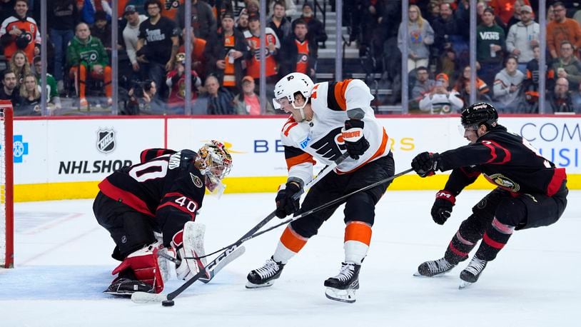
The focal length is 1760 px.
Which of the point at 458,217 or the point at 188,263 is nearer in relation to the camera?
the point at 188,263

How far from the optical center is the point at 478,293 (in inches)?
315

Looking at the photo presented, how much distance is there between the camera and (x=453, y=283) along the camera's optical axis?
336 inches

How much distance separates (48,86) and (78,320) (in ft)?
31.1

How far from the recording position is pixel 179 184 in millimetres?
7797

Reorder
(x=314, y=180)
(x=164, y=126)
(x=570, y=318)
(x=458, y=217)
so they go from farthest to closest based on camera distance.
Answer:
(x=164, y=126)
(x=458, y=217)
(x=314, y=180)
(x=570, y=318)

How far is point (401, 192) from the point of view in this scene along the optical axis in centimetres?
1686

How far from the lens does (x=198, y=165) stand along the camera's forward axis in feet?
25.7

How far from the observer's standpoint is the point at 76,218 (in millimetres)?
13398

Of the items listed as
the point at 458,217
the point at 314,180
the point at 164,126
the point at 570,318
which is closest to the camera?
the point at 570,318

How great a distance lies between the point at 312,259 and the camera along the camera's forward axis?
32.6 feet

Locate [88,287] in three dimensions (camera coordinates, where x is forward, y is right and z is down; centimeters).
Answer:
(827, -95, 58)

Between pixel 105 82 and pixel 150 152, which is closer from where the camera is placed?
pixel 150 152

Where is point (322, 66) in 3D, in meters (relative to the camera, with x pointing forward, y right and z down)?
(17.83, 0.32, -0.98)

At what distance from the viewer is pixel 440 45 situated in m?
18.3

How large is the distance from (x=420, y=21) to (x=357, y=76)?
98cm

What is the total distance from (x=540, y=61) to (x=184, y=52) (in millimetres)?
3889

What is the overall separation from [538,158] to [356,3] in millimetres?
10076

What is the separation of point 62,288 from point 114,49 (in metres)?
8.56

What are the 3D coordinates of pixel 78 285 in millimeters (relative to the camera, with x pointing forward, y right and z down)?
(8367, -1004, 577)

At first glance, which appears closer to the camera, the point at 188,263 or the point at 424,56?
the point at 188,263

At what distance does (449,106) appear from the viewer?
1823 cm

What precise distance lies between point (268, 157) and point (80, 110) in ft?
5.99
